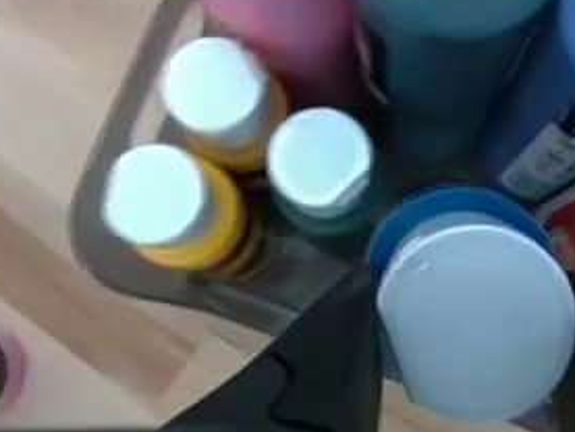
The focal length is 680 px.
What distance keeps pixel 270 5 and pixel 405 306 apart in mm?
103

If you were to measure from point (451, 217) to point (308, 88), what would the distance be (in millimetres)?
128

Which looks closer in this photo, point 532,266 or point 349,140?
point 532,266

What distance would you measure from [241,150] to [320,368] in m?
0.13

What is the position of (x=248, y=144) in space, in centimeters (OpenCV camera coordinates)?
(-1.0, -2.1, 19.8)

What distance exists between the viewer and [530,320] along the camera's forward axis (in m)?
0.09

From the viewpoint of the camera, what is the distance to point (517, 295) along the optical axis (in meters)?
0.09

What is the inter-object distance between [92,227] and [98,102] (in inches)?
4.22

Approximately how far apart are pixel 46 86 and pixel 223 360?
0.14 metres

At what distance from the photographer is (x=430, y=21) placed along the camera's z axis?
0.471 feet

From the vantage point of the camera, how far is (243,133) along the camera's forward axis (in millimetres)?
192

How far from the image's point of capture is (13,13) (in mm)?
313

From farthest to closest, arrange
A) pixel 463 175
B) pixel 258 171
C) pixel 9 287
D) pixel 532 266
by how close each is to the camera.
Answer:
pixel 9 287, pixel 463 175, pixel 258 171, pixel 532 266

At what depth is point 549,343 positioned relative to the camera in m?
0.09

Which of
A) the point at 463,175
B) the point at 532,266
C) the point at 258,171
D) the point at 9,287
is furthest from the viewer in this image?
the point at 9,287

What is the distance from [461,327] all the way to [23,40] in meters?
0.27

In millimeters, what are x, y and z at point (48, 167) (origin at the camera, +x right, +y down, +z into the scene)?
(-96, -21, 300)

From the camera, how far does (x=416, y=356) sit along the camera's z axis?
0.299ft

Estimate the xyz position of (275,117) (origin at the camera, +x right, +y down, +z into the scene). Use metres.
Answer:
(-0.003, -0.029, 0.201)

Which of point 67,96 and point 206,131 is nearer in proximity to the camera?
point 206,131

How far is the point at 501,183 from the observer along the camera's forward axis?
252mm

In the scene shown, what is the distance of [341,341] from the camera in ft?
0.26

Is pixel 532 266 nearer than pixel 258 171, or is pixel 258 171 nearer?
pixel 532 266
